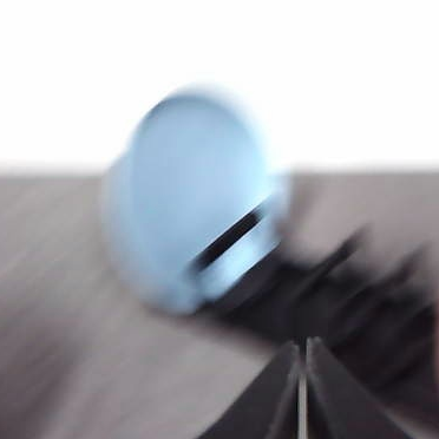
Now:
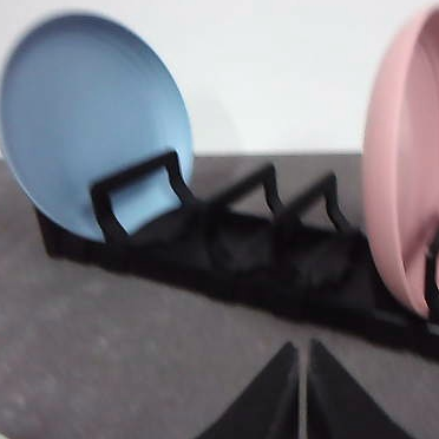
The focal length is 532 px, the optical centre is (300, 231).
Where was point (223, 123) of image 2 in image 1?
[300, 146]
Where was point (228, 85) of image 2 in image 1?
[305, 111]
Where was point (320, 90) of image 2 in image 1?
[397, 115]
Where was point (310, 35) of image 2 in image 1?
[389, 64]
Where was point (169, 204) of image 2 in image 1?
[256, 259]
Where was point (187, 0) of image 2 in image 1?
[265, 32]
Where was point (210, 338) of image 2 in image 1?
hidden
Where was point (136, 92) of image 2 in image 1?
[225, 159]
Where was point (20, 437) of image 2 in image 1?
out of view
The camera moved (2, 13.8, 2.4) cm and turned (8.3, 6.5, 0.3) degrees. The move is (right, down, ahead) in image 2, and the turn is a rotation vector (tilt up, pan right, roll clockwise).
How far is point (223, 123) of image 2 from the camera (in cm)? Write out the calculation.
Match in image 1: (300, 146)
Lens distortion: small
Corrected for the turn = (300, 146) rotated by (-8.3, -6.5, -0.3) degrees = (239, 224)
Disparity in y = 224 - 123 = 101 px
Pixels from centre = 224 - 231 = -7 px
Depth = (focal length * move down - pixels from centre * move ahead) / disparity = (532 * 13.8 - (-7) * 2.4) / 101 = (7341.6 - (-16.8)) / 101 = 7358.4 / 101 = 72.9 cm
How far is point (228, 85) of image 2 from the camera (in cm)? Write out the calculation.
Match in image 1: (305, 111)
Lens distortion: small
Corrected for the turn = (305, 111) rotated by (-8.3, -6.5, -0.3) degrees = (244, 190)
Disparity in y = 190 - 85 = 105 px
Pixels from centre = 190 - 231 = -41 px
Depth = (focal length * move down - pixels from centre * move ahead) / disparity = (532 * 13.8 - (-41) * 2.4) / 105 = (7341.6 - (-98.4)) / 105 = 7440 / 105 = 70.9 cm
